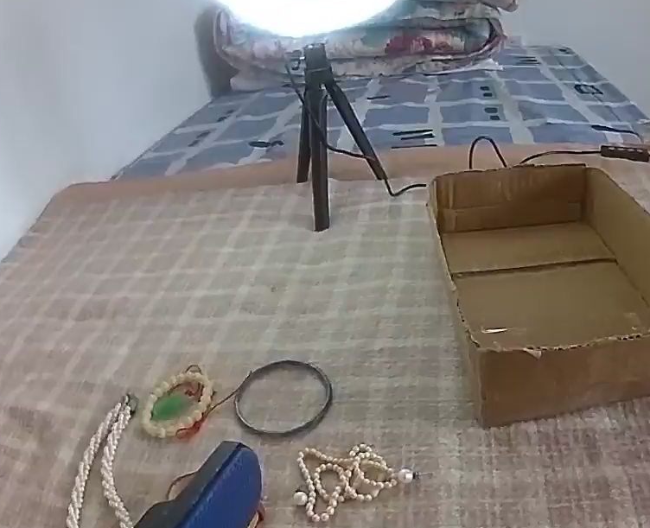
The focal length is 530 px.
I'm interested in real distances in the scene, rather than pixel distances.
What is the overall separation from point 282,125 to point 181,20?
48.4 centimetres

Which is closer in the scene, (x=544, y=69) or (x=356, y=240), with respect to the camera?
(x=356, y=240)

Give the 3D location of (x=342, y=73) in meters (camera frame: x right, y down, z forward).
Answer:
(0.026, -0.477, 1.291)

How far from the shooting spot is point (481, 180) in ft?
1.610

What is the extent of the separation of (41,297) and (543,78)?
114.4cm

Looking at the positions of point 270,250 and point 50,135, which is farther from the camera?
point 50,135

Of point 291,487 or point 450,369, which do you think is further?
point 450,369

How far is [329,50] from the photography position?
1247mm

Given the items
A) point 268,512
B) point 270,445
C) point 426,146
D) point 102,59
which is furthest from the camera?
point 102,59

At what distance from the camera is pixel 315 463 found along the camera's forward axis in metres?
0.315

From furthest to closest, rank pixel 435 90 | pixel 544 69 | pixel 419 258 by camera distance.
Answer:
pixel 544 69 → pixel 435 90 → pixel 419 258

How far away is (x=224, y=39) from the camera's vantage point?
1.261 meters

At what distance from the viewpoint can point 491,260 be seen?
17.86 inches

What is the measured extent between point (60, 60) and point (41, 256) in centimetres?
36.5

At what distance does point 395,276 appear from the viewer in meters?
0.469

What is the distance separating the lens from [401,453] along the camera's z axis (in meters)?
0.308

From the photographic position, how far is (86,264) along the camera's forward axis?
60.8 cm

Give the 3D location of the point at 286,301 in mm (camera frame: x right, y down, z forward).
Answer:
(-34, 32, 469)

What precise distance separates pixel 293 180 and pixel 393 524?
0.518m

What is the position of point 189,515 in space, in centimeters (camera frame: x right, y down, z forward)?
(-2.6, 4.2, 8.4)

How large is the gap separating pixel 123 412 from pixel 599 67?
178.1cm

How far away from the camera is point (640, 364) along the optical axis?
0.270 meters

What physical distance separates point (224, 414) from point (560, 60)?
1384 mm
